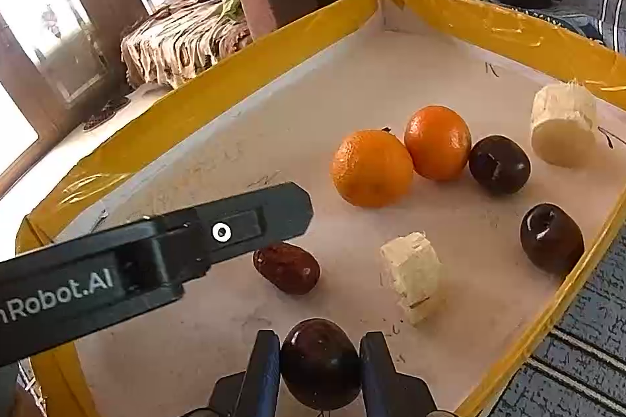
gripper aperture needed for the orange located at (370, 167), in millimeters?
36
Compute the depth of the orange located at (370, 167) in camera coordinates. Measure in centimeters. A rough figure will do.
17
